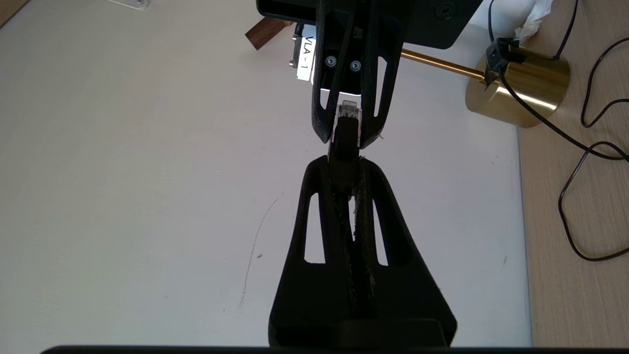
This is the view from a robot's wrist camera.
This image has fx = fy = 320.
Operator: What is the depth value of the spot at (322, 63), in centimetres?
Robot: 15.1 cm
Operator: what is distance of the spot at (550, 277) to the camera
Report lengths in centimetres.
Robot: 45.0 cm
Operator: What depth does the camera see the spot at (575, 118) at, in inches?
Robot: 19.1 in
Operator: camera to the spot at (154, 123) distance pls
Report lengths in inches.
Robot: 19.2 in
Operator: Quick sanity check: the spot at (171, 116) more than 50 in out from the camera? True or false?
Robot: False
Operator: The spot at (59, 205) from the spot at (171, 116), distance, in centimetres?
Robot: 19.1 cm
